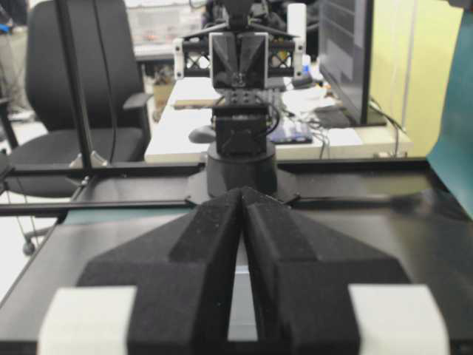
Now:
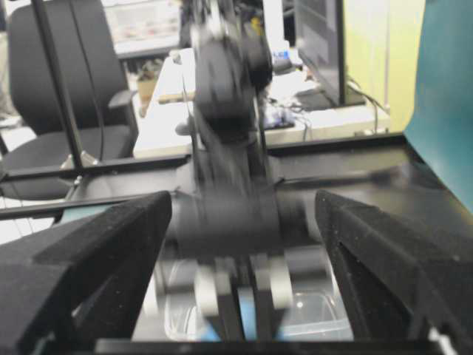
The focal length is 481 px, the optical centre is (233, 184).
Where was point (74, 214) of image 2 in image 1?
[79, 216]
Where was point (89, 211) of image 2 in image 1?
[95, 213]
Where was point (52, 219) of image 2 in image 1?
[55, 219]
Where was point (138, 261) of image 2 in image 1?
on the gripper
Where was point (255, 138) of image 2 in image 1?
moved
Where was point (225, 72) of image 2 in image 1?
moved
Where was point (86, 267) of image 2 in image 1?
on the gripper
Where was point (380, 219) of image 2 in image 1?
on the gripper
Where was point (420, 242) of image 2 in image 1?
on the gripper
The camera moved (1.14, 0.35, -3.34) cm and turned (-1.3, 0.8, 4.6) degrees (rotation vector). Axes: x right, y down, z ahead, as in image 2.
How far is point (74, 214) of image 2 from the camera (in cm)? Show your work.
In image 1: (79, 216)
Lens distortion: small
With the camera's turn undone = (79, 216) rotated by (1.3, -0.8, -4.6) degrees = (74, 218)
Parallax in y = 218 - 214 = 4 px, too small to triangulate
Depth by eye ≈ 72.7 cm
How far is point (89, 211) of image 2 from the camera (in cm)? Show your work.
In image 1: (95, 213)
Lens distortion: small
With the camera's turn undone = (95, 213) rotated by (1.3, -0.8, -4.6) degrees = (90, 213)
Parallax in y = 213 - 211 = 2 px, too small to triangulate
Depth by eye ≈ 73.4 cm
